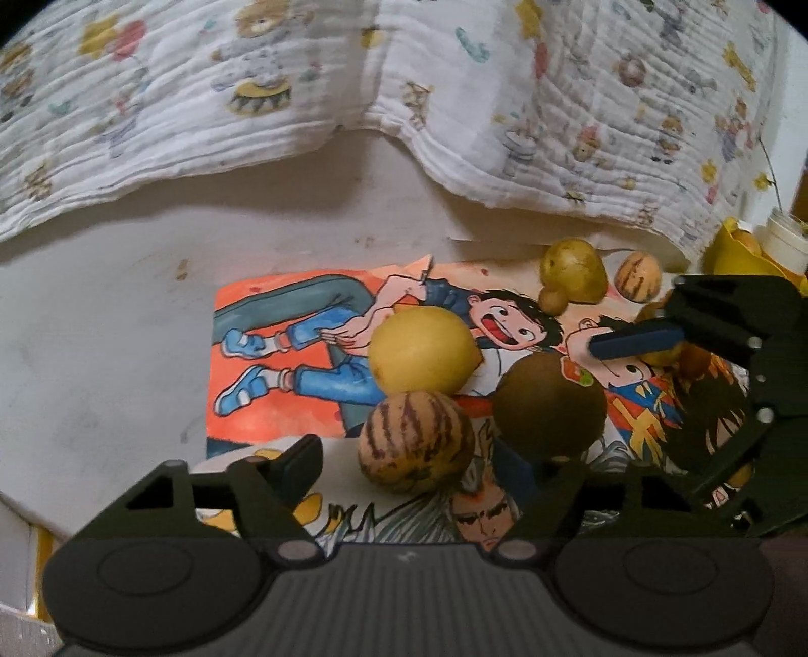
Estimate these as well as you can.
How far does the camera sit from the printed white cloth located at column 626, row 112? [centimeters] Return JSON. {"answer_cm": 23.0}
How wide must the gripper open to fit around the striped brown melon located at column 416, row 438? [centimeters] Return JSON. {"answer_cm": 5.0}
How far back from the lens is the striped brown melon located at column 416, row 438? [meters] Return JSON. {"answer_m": 0.148}
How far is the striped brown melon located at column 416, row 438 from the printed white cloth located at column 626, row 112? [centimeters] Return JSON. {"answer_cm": 31.0}
